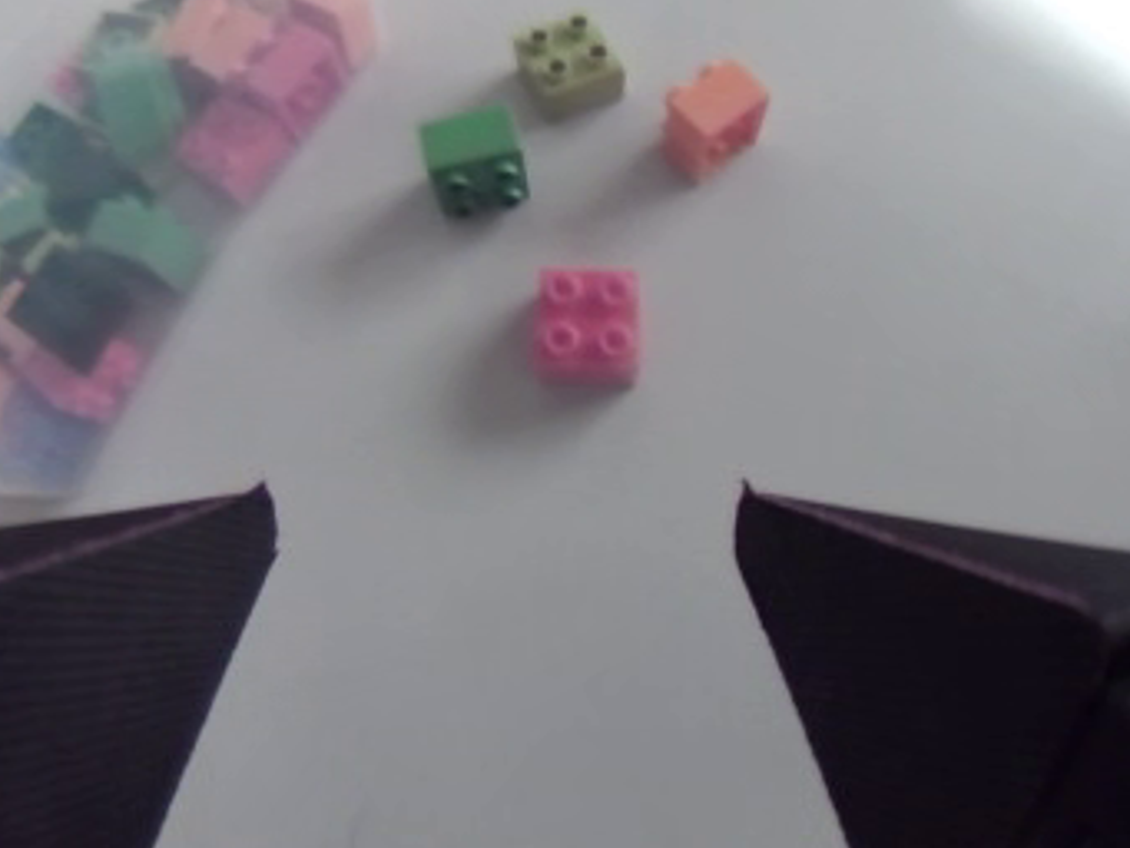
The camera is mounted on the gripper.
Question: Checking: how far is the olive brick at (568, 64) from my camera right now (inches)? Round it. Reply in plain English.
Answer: Somewhere near 10 inches.

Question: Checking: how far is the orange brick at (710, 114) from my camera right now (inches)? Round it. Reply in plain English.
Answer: Somewhere near 9 inches.

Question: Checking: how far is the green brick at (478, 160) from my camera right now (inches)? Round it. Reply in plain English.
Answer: Somewhere near 9 inches.

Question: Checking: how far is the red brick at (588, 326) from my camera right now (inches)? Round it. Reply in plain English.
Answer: Somewhere near 9 inches.

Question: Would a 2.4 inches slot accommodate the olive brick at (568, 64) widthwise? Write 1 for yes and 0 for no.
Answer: 1

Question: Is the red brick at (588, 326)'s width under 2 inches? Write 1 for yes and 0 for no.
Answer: 1

